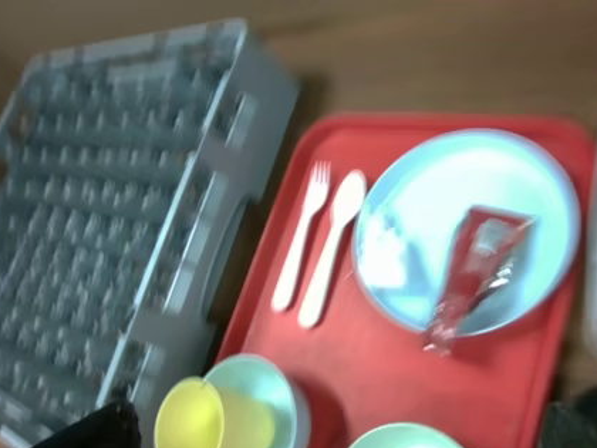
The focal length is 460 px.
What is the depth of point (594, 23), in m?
0.415
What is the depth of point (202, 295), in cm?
48.2
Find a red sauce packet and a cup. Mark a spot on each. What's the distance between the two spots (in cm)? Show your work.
Red sauce packet: pixel (492, 229), depth ≈ 38.4 cm
Cup: pixel (205, 445), depth ≈ 37.8 cm
Difference across the image ≈ 29.7 cm
Depth difference = 38.4 − 37.8 = 0.6 cm
Distance = √(difference across the image² + depth difference²) = √(29.7² + 0.6²) = 29.7 cm
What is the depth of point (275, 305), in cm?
46.9
